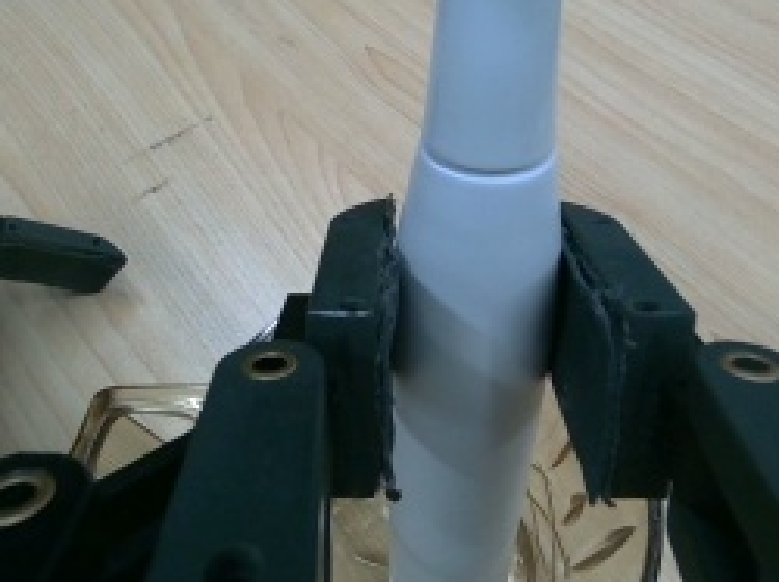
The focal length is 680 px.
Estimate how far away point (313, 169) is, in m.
0.274
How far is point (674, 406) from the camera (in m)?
0.077
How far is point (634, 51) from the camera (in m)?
0.316
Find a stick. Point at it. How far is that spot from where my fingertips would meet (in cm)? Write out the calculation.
Where the fingertips would meet: pixel (463, 266), depth ≈ 11.2 cm
Stick: pixel (484, 200), depth ≈ 8.4 cm
Forward = object depth - fingertip depth = 8.4 - 11.2 = -2.8 cm
Right of the fingertips ≈ 0.0 cm
Down from the fingertips ≈ -1.0 cm
Distance = √(forward² + right² + down²) = √((-2.8)² + 0.0² + (-1.0)²) = 3.0 cm
